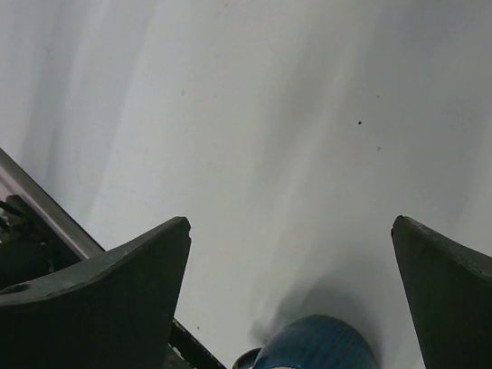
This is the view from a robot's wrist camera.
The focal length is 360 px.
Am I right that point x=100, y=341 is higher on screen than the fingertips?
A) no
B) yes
A
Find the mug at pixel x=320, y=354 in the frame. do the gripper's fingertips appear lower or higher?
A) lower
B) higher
B
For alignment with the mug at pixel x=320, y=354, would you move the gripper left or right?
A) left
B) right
B
